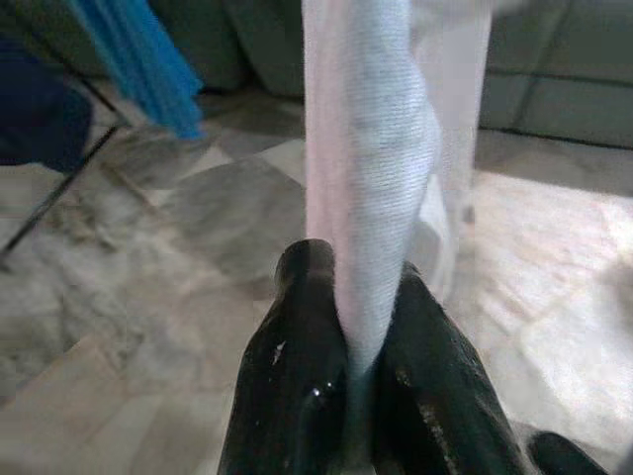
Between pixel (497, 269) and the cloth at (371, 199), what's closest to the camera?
It looks like the cloth at (371, 199) is nearer.
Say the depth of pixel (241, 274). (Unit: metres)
Estimated at 0.891 metres.
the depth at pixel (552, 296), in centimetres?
I'd say 80.1 centimetres.
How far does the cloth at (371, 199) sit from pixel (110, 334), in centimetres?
95.9 centimetres or so.
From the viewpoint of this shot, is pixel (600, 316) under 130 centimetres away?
yes
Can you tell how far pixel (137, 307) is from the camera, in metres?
0.892 metres or so.
